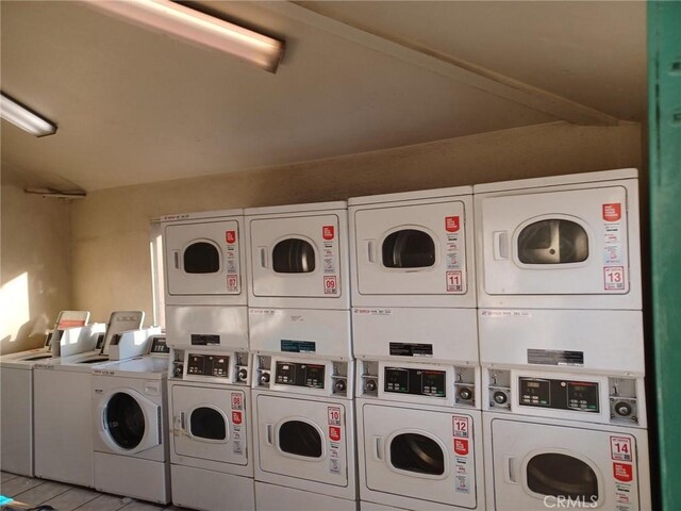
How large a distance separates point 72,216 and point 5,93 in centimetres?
190

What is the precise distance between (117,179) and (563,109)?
3.86 meters

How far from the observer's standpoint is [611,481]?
190 centimetres

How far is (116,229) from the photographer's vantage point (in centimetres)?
434

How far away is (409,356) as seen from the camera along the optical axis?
229 cm

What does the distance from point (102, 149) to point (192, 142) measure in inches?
36.1

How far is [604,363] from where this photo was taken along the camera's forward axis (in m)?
1.89

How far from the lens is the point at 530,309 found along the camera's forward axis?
2.02 meters

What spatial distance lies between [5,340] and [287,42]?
394 centimetres

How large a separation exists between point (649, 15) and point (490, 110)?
2.08 m

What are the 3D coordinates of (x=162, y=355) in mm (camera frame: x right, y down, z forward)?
(-1510, 843, 3611)

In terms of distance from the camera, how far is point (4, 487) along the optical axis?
3.43 metres

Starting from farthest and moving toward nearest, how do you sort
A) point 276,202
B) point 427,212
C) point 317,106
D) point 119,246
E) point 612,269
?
point 119,246
point 276,202
point 317,106
point 427,212
point 612,269

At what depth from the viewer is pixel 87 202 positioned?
14.8 feet

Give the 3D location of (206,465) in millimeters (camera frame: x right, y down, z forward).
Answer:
(-880, 1385, 2811)

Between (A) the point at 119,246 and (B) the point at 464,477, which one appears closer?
(B) the point at 464,477

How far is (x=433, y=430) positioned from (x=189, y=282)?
1.78 metres

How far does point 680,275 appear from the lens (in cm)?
62

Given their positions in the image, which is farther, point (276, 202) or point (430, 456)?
point (276, 202)

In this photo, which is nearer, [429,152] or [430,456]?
[430,456]

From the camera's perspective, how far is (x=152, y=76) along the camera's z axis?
260 cm

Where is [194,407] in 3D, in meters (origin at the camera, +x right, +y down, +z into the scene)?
(-0.98, 1.01, 2.85)

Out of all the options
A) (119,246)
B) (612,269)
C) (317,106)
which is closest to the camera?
(612,269)
